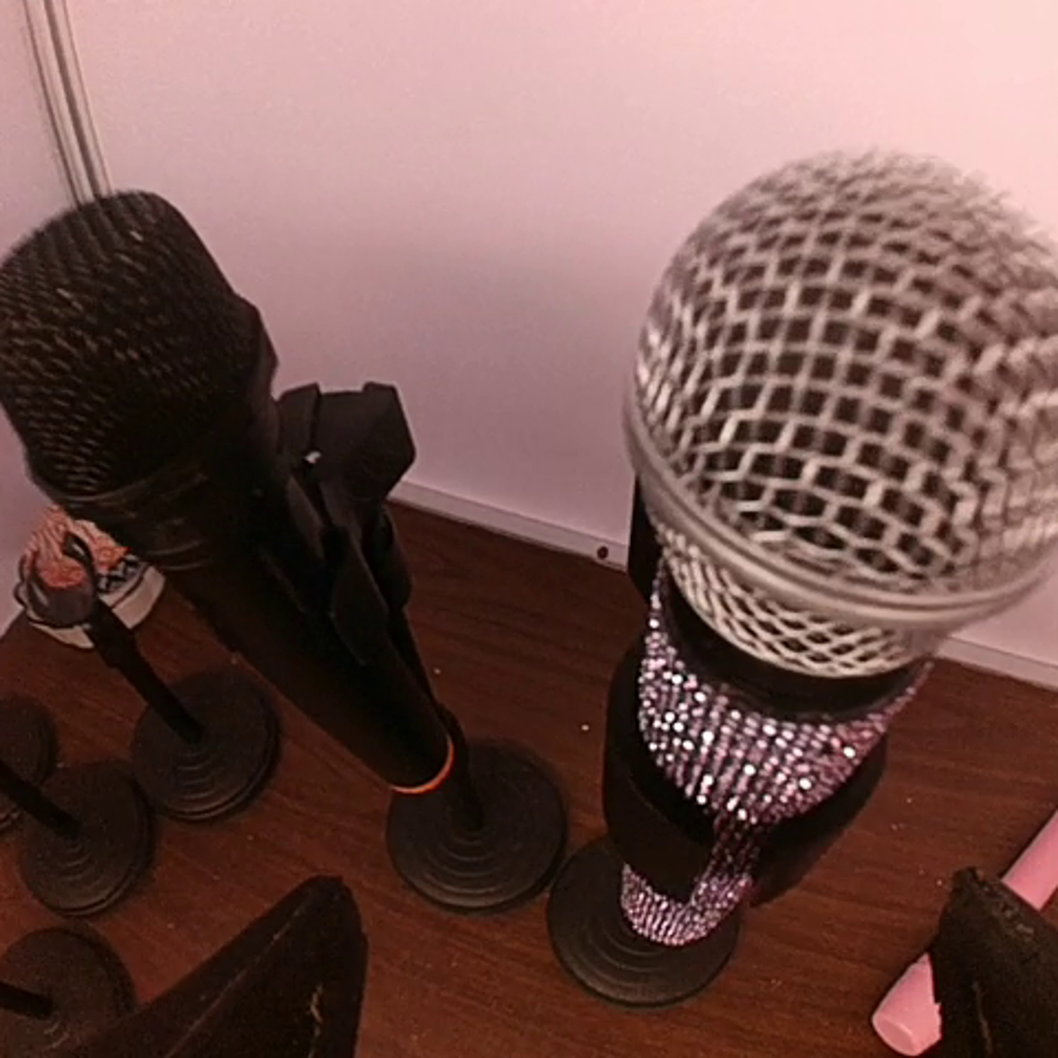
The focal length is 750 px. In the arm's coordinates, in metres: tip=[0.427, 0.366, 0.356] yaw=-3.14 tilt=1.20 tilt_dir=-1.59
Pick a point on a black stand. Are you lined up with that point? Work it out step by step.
Black stand: at (635, 970)
Where the gripper would land if lowered straight down: below the image
Error right in the image ~ 0.009 m
Error up in the image ~ 0.057 m
Image right, in the arm's axes = (cos(yaw), sin(yaw)) = (cos(-3.14), sin(-3.14)) = (-1.000, -0.002)
Image up, in the arm's axes = (-sin(yaw), cos(yaw)) = (0.002, -1.000)
Move = error right * image right + error up * image up = 0.009 * (-1.000, -0.002) + 0.057 * (0.002, -1.000) = (-0.009, -0.057) m
Target = tip + move = (0.427, 0.366) + (-0.009, -0.057) = (0.418, 0.309) m
Length of the move = sqrt((-0.009)**2 + (-0.057)**2) = 0.058 m
Lined up (within 0.02 m)? 0.058 >= 0.02, so no
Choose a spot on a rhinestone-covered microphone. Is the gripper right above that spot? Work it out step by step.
Rhinestone-covered microphone: at (858, 422)
Where the gripper would land if lowered straight down: below the image
Error right in the image ~ 0.014 m
Error up in the image ~ 0.019 m
Image right, in the arm's axes = (cos(yaw), sin(yaw)) = (cos(-3.14), sin(-3.14)) = (-1.000, -0.002)
Image up, in the arm's axes = (-sin(yaw), cos(yaw)) = (0.002, -1.000)
Move = error right * image right + error up * image up = 0.014 * (-1.000, -0.002) + 0.019 * (0.002, -1.000) = (-0.014, -0.019) m
Target = tip + move = (0.427, 0.366) + (-0.014, -0.019) = (0.413, 0.347) m
Length of the move = sqrt((-0.014)**2 + (-0.019)**2) = 0.024 m
Lined up (within 0.02 m)? 0.024 >= 0.02, so no
